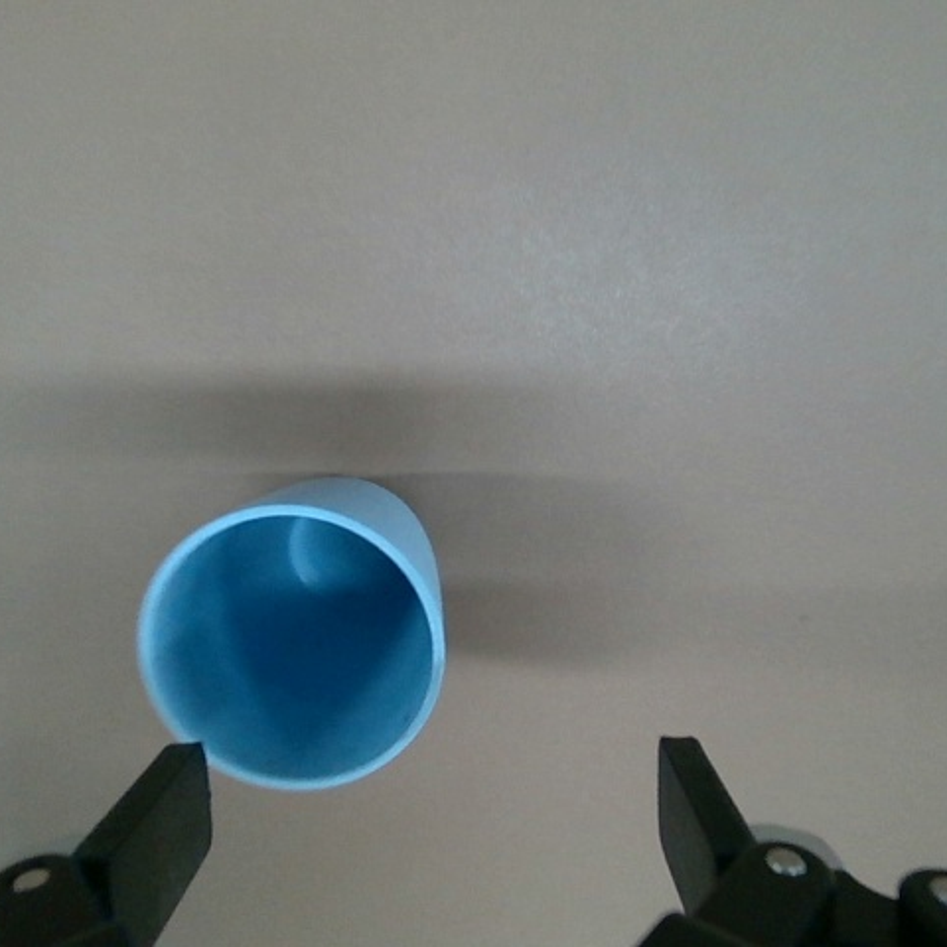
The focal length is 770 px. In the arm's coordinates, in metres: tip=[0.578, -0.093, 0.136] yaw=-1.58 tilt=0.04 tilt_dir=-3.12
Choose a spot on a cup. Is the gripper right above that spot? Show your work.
Cup: at (292, 620)
Spot straight below the gripper: (442, 679)
Gap right in the picture ≈ -0.060 m
Gap up in the picture ≈ -0.012 m, after correcting for the viewing angle (in raw pixels, the point is above the landing spot)
Picture right, in the arm's axes = (cos(yaw), sin(yaw)) = (cos(-1.58), sin(-1.58)) = (-0.009, -1.000)
Picture up, in the arm's axes = (-sin(yaw), cos(yaw)) = (1.000, -0.009)
Move = gap right · picture right + gap up · picture up = -0.060 · (-0.009, -1.000) + (-0.012) · (1.000, -0.009) = (-0.011, 0.060) m
Target = tip + move = (0.578, -0.093) + (-0.011, 0.060) = (0.567, -0.033) m
Distance to move = √((-0.011)² + 0.060²) = 0.061 m
Lined up (within 0.02 m)? 0.061 ≥ 0.02, so no
